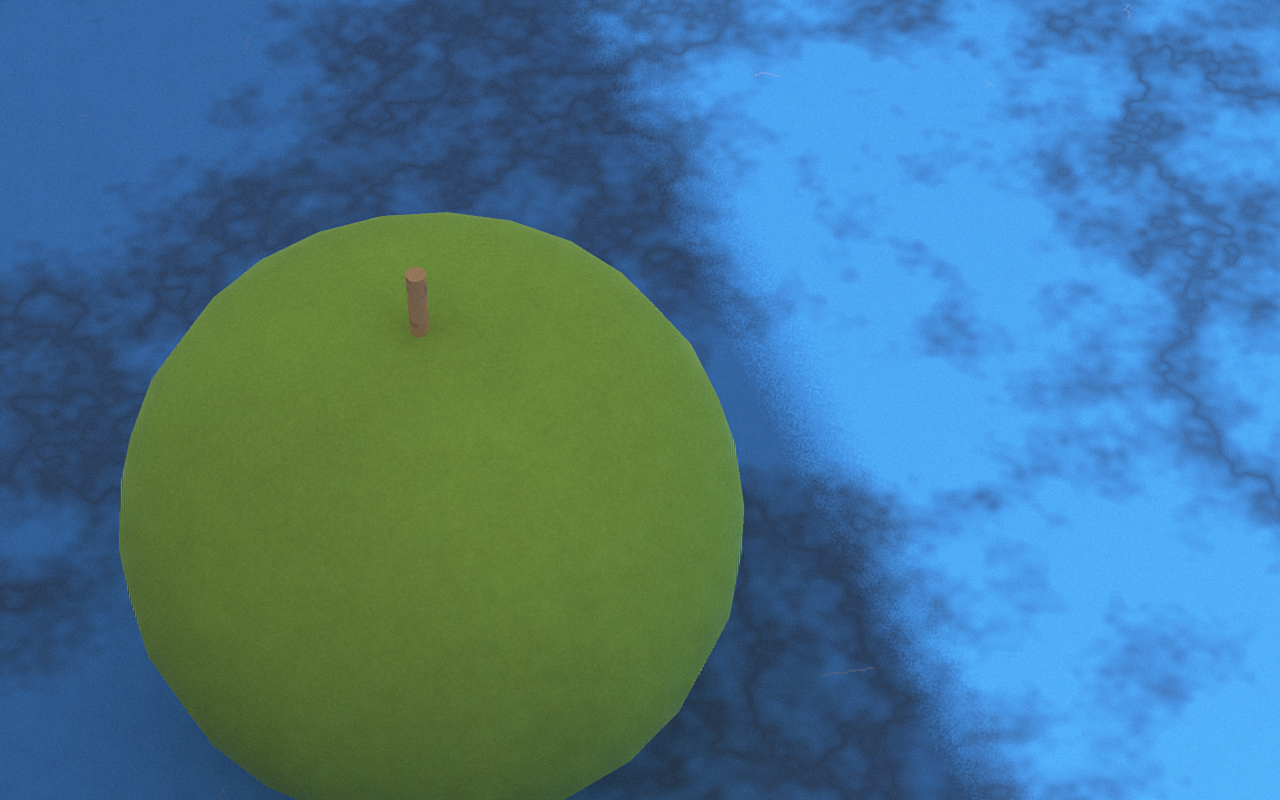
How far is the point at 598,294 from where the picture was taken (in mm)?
385

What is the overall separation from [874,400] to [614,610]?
10.7 cm

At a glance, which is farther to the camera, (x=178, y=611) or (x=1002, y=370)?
(x=1002, y=370)

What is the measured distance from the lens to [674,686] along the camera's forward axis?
387mm

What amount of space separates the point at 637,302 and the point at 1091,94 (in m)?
0.147

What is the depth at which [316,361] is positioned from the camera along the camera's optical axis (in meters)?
0.371

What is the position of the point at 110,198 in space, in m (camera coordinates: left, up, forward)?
(0.087, 0.033, 0.493)

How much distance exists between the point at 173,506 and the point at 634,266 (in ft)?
0.423

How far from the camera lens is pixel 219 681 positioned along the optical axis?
0.376 m

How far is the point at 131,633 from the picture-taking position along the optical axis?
0.437 metres

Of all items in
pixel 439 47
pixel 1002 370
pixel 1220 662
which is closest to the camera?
pixel 1220 662

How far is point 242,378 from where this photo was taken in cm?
37.4

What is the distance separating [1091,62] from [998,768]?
0.481 feet

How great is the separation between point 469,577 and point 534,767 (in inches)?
1.21

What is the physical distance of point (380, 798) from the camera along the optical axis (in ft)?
1.245

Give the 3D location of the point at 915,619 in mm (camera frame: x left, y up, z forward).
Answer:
(-40, -32, 439)

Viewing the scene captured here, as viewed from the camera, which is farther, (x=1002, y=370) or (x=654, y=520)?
(x=1002, y=370)

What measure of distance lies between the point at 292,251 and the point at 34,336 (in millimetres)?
97

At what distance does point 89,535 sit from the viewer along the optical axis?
44.8cm

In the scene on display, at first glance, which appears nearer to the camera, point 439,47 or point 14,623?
point 14,623

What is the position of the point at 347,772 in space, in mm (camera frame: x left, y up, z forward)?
(37, -47, 376)

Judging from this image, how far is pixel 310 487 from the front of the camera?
0.364 meters

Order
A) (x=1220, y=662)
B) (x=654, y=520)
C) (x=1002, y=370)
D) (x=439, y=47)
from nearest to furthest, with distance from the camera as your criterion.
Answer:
1. (x=654, y=520)
2. (x=1220, y=662)
3. (x=1002, y=370)
4. (x=439, y=47)
